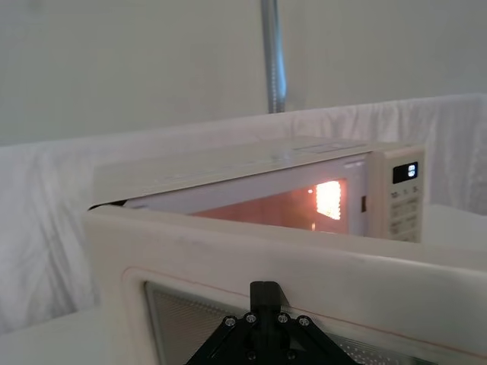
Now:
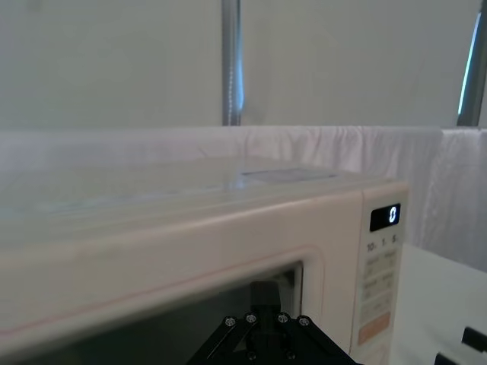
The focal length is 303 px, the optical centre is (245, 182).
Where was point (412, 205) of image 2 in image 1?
[454, 171]
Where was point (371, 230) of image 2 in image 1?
[394, 183]
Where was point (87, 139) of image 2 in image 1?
[171, 134]
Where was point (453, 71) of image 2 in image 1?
out of view
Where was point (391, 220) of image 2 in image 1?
[410, 175]
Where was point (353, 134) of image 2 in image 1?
[389, 109]
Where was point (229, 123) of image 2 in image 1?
[274, 109]
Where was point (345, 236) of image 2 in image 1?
[372, 186]
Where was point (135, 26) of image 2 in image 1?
[191, 36]
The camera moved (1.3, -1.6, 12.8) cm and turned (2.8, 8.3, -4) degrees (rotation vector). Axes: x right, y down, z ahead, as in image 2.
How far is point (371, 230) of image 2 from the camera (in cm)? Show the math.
In image 1: (394, 183)
Lens distortion: small
With the camera's turn undone = (394, 183) rotated by (-2.8, -8.3, 4) degrees = (342, 206)
Shift in x = 342 - 371 = -29 px
Pixels from centre = 342 - 245 = 97 px
Depth = (focal length * move right - pixels from centre * move ahead) / shift = (303 * 1.3 - 97 * 12.8) / (-29) = (393.9 - 1241.6) / (-29) = -847.7 / (-29) = 29.2 cm
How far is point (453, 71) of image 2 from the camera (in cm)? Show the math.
In image 1: out of view, so can't triangulate
Depth: about 140.9 cm
